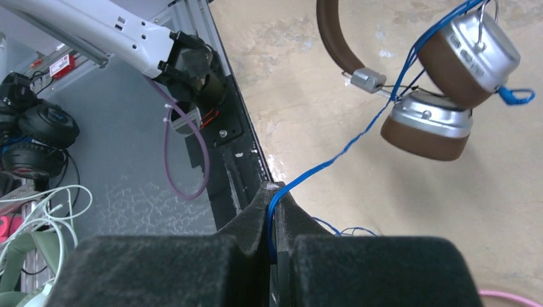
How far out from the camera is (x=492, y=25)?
20.1 centimetres

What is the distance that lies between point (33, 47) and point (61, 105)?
279mm

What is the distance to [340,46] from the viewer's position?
282mm

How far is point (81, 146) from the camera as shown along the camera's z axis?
0.63 metres

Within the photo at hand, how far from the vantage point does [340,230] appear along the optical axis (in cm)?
40.3

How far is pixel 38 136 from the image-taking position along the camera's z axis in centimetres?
56.7

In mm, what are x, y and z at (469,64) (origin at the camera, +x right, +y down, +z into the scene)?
(141, -69, 202)

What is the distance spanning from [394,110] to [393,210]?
181 millimetres

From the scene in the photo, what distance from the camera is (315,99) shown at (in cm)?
46.7

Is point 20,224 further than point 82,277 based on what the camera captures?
Yes

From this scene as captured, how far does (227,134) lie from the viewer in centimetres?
49.8

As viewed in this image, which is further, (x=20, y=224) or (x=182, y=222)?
(x=20, y=224)

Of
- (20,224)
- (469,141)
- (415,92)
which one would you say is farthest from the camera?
(20,224)

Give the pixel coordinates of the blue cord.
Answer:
(311, 172)

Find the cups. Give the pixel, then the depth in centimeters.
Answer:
[470,54], 20.0 centimeters

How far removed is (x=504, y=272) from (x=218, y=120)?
468 millimetres

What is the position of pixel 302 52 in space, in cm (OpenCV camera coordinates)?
(4.6, -19.1, 49.9)

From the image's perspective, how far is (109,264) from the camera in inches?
1.27

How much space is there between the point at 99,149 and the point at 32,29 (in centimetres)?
42.0
